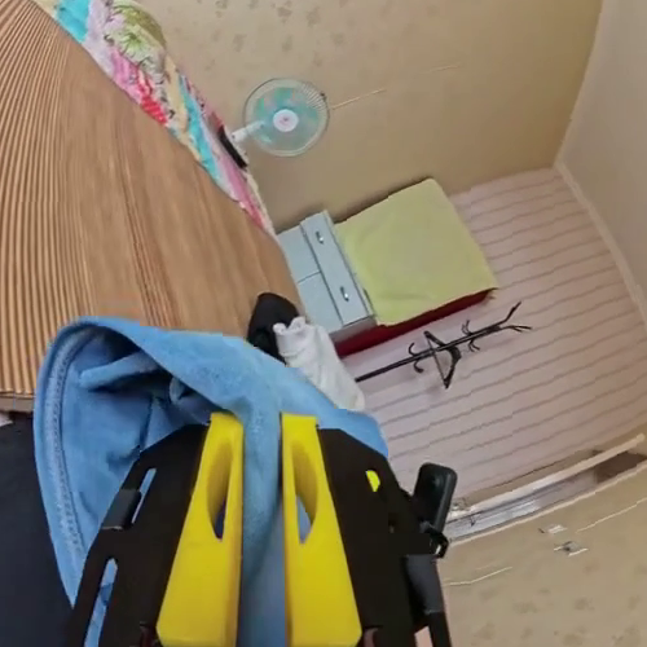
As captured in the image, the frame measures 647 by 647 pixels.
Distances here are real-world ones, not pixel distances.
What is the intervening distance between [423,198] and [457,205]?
55.4 centimetres

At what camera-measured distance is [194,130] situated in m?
1.357

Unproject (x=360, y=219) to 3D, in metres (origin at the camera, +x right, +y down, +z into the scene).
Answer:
(0.327, -0.910, 3.195)

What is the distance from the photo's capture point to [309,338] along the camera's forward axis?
3.504 feet

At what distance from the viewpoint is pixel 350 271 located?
2987 millimetres

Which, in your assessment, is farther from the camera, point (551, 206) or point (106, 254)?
point (551, 206)

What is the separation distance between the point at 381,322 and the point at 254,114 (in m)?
1.838

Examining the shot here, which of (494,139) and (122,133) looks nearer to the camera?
(122,133)

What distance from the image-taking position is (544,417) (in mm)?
2834

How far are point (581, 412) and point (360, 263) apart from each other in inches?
91.71

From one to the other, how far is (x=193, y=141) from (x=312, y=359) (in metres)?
0.930

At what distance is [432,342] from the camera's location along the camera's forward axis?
3.141 meters

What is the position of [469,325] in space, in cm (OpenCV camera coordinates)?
(128.3, -2.8, 315.8)

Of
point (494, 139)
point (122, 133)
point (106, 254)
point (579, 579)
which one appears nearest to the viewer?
point (106, 254)

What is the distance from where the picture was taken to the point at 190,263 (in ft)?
2.659

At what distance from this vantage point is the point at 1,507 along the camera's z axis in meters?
0.162

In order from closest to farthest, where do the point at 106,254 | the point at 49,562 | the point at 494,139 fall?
the point at 49,562 < the point at 106,254 < the point at 494,139

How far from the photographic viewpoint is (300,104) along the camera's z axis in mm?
1729

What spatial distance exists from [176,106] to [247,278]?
2.537 ft

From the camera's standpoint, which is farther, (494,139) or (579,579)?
(494,139)

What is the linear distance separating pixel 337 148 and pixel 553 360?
8.055ft

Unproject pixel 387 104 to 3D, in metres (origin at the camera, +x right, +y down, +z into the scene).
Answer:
(0.457, -1.495, 2.305)

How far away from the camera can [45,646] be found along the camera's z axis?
11.2 cm
